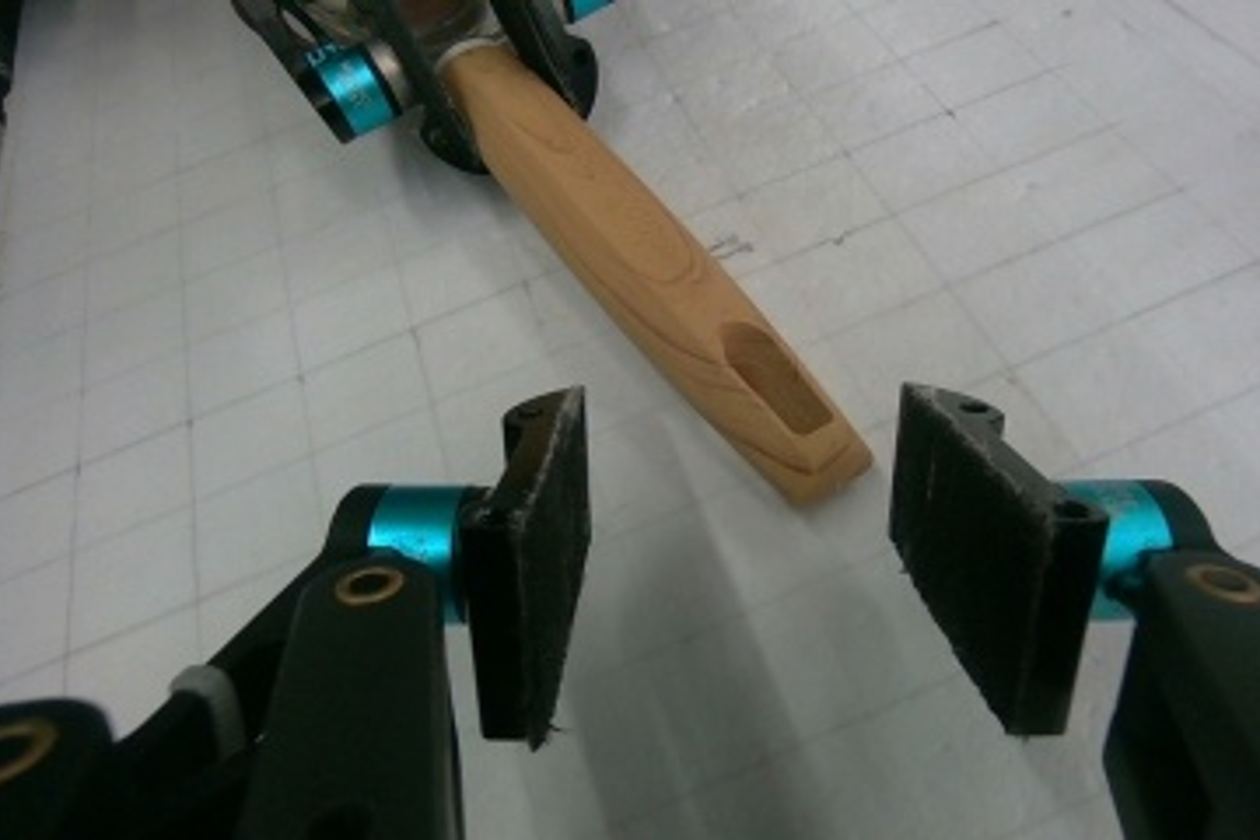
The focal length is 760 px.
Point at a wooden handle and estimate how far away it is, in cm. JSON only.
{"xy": [624, 246], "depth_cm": 12.4}
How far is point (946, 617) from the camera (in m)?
0.083
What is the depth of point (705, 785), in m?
0.104
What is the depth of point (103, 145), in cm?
20.3
